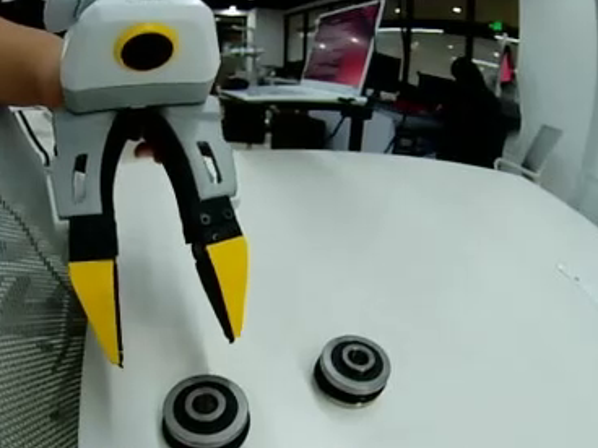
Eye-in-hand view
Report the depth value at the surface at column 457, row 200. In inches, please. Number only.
21.9
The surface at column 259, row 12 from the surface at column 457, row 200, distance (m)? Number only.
5.223
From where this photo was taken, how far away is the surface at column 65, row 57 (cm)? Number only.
11.4
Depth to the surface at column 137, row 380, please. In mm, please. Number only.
163
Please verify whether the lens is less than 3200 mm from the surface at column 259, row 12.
No.
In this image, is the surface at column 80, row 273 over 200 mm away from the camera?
No.
